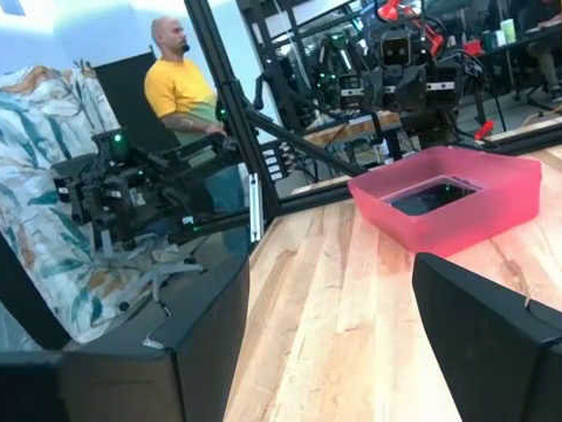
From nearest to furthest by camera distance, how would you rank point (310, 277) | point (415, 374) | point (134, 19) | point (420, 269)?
point (420, 269), point (415, 374), point (310, 277), point (134, 19)

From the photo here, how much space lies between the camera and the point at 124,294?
10.037 feet

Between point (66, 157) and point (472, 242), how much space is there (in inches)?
116.48

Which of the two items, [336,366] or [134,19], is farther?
[134,19]

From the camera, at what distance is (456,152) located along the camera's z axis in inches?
24.80

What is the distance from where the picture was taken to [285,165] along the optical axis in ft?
6.59

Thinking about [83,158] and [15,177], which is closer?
[15,177]

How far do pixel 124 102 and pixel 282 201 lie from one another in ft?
9.40

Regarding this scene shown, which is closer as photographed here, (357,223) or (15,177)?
(357,223)

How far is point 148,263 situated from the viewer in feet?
10.18

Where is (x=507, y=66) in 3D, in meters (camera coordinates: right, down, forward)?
(2.263, -1.443, 3.629)

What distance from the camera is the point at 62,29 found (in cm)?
314.1

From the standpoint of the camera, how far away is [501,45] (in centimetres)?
351.8

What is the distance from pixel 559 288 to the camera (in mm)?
336

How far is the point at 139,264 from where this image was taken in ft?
10.15

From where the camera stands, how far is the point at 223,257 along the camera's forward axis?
3147mm

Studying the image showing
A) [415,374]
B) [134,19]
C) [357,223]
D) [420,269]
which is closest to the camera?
[420,269]

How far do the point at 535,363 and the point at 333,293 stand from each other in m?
0.42

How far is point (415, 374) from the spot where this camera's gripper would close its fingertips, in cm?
25.1

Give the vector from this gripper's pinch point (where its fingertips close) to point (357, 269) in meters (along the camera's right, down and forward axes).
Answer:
(0.086, 0.060, 0.398)

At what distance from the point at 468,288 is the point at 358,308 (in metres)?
0.36

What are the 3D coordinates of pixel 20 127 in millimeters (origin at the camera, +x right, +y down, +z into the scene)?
(-1682, -542, 2547)

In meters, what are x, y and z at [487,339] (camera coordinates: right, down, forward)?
(0.040, 0.025, 0.071)

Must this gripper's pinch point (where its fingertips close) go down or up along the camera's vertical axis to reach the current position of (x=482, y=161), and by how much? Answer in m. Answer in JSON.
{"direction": "up", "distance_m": 0.095}

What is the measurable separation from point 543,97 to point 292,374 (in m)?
4.54

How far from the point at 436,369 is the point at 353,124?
1.52 m

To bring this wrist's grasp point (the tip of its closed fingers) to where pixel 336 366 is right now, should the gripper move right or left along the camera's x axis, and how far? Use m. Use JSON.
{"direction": "right", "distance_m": 0.035}
